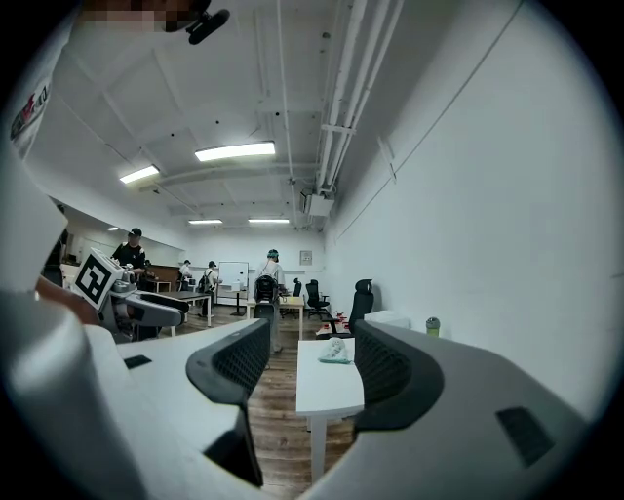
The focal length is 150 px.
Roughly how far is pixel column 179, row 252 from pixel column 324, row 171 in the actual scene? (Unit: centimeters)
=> 672.1 cm
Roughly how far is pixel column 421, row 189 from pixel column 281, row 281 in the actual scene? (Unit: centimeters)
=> 213.4 cm
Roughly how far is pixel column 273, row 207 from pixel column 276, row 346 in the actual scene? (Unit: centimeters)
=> 399.6 cm
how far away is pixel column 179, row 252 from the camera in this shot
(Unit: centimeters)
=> 518.1 cm
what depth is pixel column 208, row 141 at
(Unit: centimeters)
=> 223.5 cm
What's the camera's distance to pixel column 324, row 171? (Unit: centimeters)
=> 220.4 cm
